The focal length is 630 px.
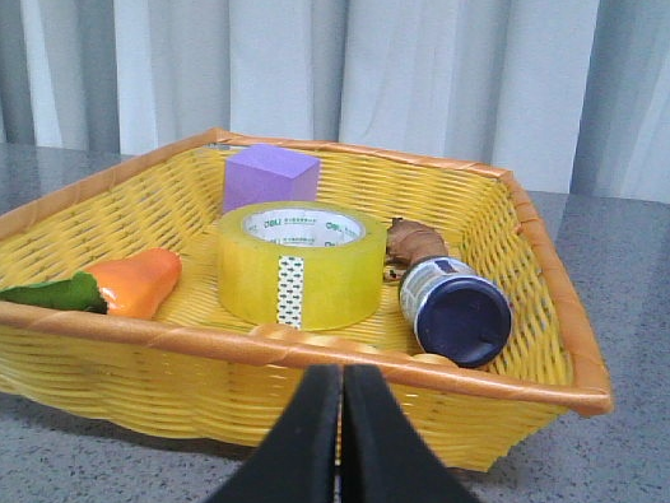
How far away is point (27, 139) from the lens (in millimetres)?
791

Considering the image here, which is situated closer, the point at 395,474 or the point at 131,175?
the point at 395,474

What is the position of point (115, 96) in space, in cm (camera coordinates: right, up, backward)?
(-26.4, 18.7, -76.3)

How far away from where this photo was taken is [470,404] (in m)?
0.228

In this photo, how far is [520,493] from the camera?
274mm

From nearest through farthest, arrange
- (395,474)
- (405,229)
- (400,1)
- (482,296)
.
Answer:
1. (395,474)
2. (482,296)
3. (405,229)
4. (400,1)

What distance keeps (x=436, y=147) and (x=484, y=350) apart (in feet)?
1.502

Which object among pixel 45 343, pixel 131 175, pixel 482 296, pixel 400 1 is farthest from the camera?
pixel 400 1

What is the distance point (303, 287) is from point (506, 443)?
0.504 ft

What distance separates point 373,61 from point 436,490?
0.679 m

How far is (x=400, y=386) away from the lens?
0.226 metres

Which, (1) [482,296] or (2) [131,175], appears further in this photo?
(2) [131,175]

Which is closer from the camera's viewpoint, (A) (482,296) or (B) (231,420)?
(B) (231,420)

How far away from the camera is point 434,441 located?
0.250 m

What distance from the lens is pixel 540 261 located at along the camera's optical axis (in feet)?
1.180

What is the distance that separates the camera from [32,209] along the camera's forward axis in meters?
0.341

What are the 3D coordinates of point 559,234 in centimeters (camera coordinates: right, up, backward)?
(21.4, 1.6, -59.8)

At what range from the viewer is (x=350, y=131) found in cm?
73.9

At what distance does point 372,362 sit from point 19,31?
2.322 feet

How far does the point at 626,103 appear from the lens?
70.8cm

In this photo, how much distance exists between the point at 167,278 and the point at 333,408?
0.310m

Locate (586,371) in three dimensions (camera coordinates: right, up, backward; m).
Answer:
(0.095, -0.045, -0.237)

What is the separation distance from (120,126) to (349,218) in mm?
447
